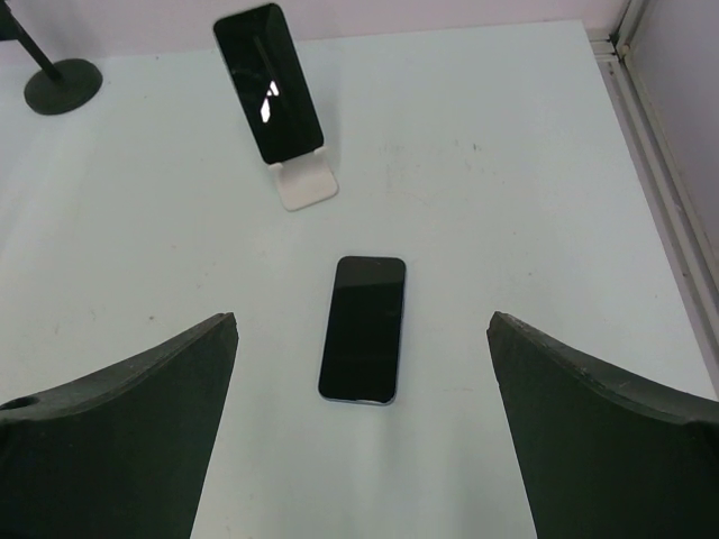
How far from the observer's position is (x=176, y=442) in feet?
0.340

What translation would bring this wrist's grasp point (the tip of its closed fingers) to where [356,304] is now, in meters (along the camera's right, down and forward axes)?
(-0.006, 0.015, 0.279)

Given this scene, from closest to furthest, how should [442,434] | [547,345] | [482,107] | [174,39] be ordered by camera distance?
[547,345]
[442,434]
[482,107]
[174,39]

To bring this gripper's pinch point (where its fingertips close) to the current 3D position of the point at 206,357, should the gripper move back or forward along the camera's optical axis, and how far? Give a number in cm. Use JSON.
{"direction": "back", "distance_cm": 2.7}

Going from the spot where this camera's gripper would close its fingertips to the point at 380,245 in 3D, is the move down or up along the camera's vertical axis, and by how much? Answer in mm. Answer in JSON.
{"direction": "up", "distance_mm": 45}

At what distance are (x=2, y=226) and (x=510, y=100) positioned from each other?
650mm

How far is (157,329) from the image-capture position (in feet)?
1.466

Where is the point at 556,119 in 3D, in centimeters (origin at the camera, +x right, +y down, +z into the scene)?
(23.0, -18.3, 52.1)

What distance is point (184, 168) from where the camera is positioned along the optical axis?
21.66 inches

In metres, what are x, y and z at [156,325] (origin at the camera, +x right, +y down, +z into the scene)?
(-0.213, 0.054, 0.449)

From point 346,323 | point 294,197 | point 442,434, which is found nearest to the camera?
point 442,434

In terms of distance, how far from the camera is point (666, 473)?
0.205 ft

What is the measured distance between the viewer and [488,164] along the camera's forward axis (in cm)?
50.0

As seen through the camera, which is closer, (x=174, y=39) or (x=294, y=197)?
(x=294, y=197)

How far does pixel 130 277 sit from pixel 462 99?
449 mm

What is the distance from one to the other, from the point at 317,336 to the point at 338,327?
23mm

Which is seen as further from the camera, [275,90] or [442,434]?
[275,90]

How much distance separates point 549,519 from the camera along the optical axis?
102mm

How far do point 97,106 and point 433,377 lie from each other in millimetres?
607

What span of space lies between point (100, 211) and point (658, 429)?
602 mm

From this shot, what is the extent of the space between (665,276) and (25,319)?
2.156ft

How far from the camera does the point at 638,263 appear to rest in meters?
0.422

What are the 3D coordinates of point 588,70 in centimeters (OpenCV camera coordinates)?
(28.5, -25.8, 55.4)

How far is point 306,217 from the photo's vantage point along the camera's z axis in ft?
1.616

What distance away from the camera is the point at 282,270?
464 millimetres

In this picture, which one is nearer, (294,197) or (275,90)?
(275,90)

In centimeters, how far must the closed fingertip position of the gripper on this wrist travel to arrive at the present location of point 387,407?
25.7
